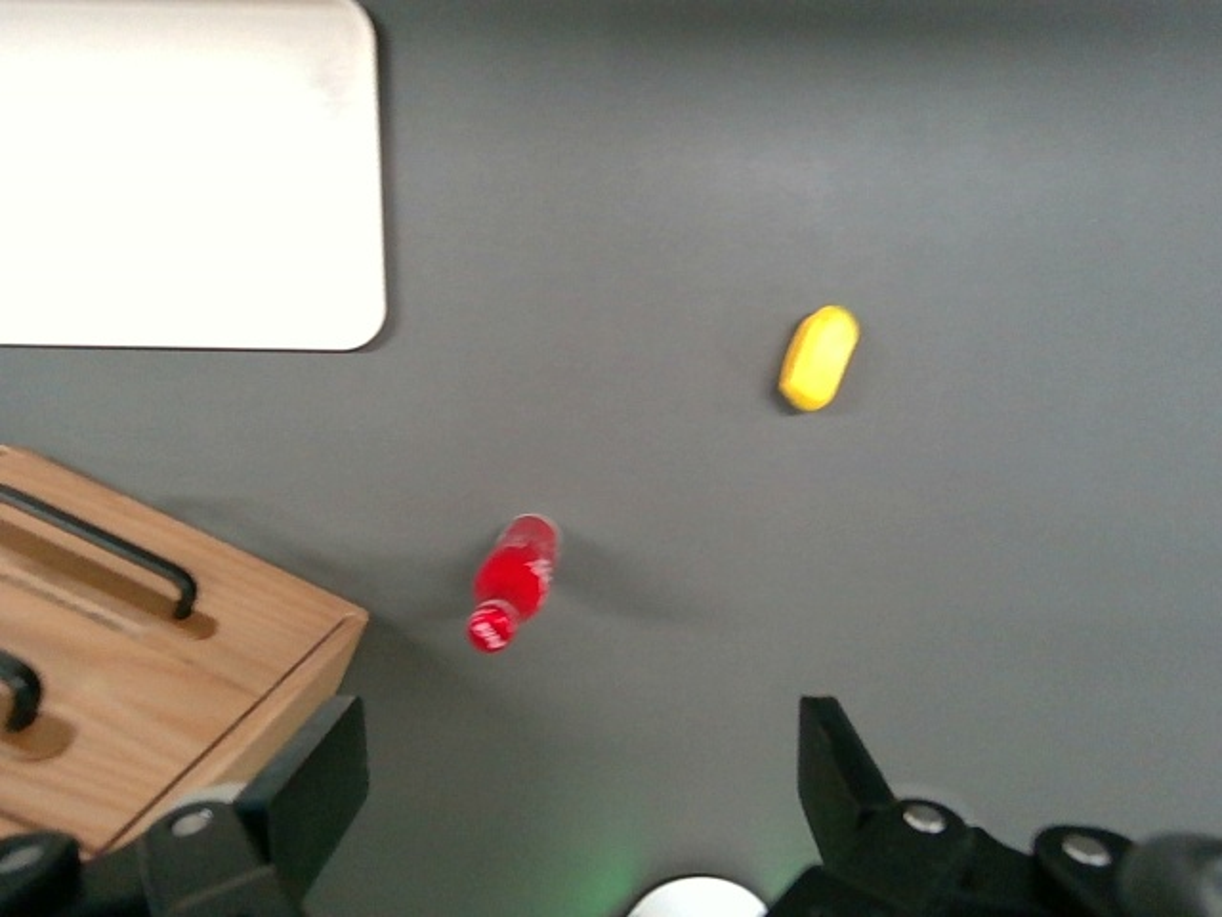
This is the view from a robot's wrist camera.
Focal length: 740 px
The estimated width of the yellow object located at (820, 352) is 5cm.
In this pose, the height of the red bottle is 19cm.
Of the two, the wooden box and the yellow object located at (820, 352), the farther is the yellow object.
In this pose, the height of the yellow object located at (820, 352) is 5cm.
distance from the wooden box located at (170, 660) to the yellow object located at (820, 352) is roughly 50cm
